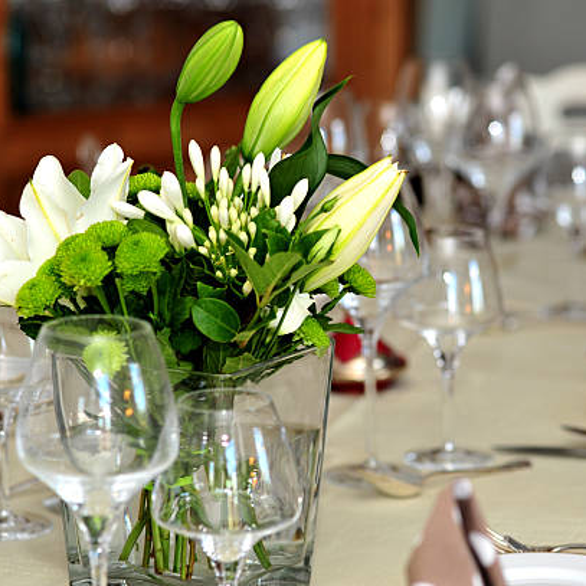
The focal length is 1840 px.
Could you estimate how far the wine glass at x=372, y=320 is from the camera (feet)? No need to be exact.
~5 feet
